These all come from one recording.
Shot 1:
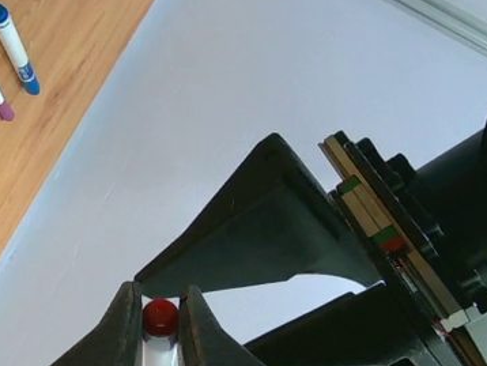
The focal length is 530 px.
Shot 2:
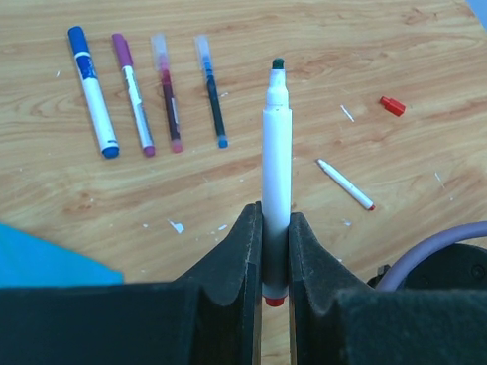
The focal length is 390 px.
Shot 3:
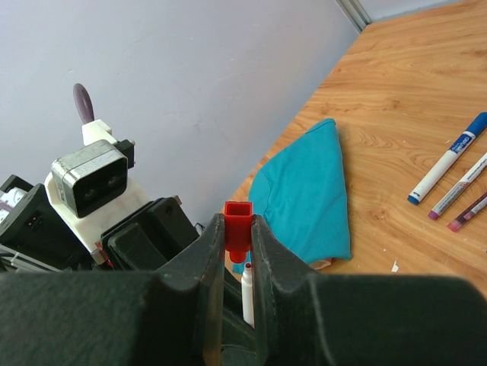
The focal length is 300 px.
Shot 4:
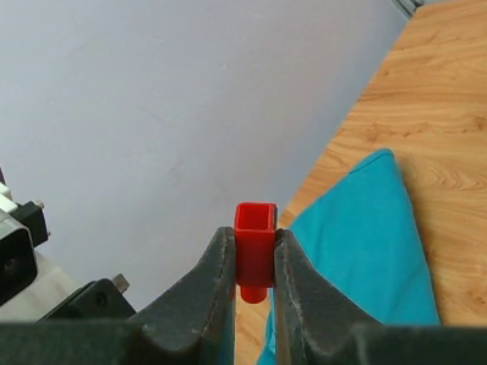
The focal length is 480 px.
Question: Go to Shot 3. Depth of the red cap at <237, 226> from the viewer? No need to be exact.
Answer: 0.14 meters

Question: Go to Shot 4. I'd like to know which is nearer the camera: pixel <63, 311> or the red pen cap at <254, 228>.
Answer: the red pen cap at <254, 228>

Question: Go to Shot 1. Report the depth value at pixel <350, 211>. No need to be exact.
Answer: 0.17 meters

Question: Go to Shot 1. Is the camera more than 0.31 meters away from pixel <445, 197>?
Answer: no

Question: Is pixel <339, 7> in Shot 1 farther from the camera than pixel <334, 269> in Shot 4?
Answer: yes

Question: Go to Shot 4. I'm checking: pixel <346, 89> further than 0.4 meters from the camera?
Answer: yes

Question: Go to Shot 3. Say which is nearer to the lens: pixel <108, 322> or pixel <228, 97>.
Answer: pixel <108, 322>

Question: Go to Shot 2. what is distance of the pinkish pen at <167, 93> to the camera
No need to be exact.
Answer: 0.40 meters

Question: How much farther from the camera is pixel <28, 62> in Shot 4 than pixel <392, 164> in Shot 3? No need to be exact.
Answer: 0.23 meters

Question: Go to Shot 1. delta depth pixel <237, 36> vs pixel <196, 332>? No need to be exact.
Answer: 0.77 meters

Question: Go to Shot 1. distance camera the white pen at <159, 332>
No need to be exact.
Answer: 0.12 meters

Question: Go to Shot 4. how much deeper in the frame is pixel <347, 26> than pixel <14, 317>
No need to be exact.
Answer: 0.62 meters

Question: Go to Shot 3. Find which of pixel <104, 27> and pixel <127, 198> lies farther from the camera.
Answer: pixel <104, 27>

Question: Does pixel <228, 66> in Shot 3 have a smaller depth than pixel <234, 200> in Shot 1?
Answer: no

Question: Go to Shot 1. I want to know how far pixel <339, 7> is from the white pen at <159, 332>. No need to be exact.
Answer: 0.87 meters

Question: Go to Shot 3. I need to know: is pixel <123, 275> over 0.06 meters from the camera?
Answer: no

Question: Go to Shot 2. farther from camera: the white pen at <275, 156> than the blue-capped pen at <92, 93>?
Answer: no

